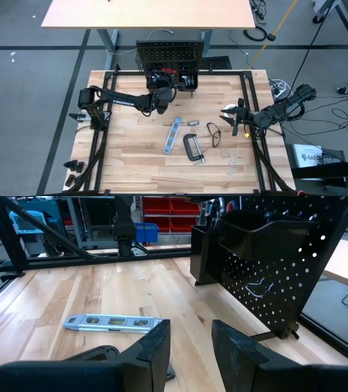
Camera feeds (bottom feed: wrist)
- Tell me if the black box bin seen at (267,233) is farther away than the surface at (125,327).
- No
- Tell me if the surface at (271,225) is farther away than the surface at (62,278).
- No
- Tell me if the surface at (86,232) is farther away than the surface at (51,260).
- Yes
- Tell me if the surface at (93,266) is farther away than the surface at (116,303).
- Yes
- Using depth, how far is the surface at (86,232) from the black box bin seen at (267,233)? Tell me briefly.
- Close to 313.7 cm.
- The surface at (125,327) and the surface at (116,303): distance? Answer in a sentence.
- The distance is about 11.5 cm.
